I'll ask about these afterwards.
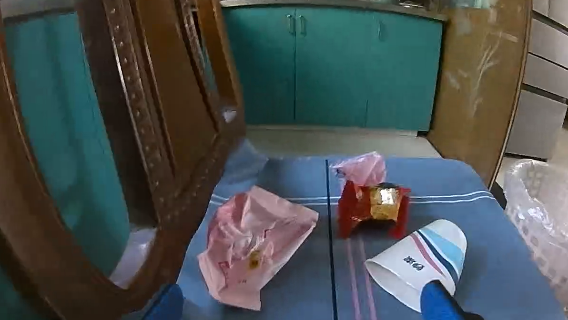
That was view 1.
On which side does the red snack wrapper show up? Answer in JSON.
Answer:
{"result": "right"}
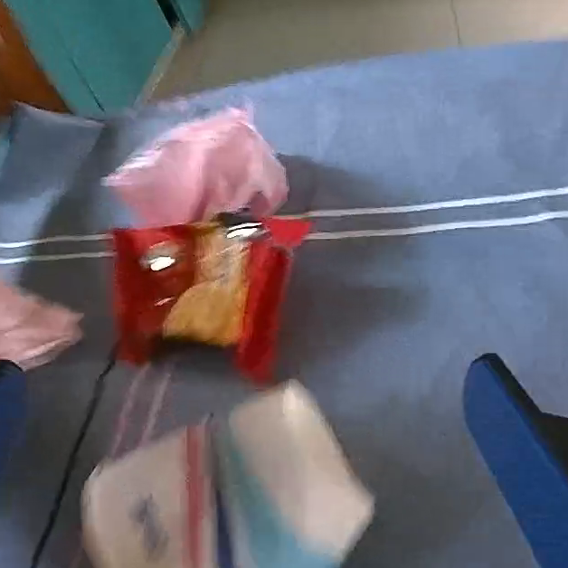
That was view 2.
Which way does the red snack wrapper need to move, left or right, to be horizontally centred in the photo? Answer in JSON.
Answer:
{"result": "right"}
